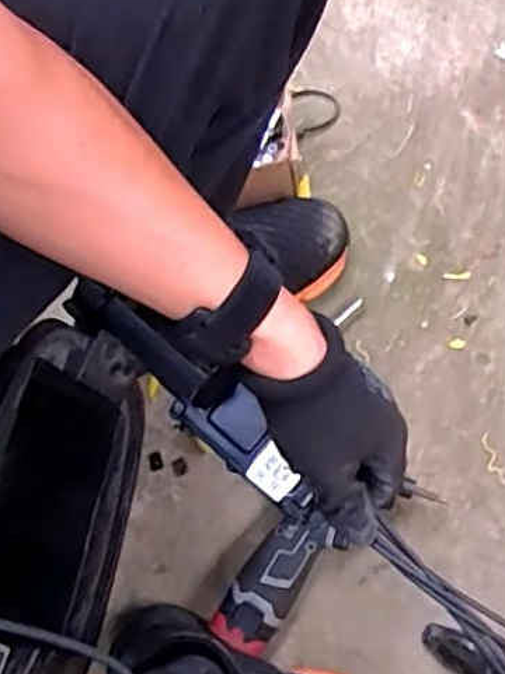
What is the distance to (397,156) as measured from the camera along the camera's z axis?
794mm

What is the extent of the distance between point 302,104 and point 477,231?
0.738 feet

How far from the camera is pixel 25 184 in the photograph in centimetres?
33.3

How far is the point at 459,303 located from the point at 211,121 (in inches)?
16.48

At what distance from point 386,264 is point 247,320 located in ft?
1.36

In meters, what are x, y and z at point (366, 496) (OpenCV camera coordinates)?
(0.067, 0.092, 0.447)

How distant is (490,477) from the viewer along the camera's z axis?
27.68 inches

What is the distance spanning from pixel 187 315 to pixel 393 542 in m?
0.19

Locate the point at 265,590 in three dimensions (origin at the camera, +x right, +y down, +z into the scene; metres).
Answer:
(0.013, 0.209, 0.651)

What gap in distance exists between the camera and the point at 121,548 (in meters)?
0.73

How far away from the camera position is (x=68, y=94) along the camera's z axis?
33.1 centimetres

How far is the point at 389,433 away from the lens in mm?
435

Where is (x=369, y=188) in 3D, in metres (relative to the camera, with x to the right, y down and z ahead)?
(0.120, -0.150, 0.789)

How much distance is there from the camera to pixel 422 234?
0.77m

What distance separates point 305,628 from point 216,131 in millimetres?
454

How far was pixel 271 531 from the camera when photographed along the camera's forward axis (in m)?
0.67

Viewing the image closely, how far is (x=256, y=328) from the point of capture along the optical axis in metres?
0.38

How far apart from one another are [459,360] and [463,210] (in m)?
0.15
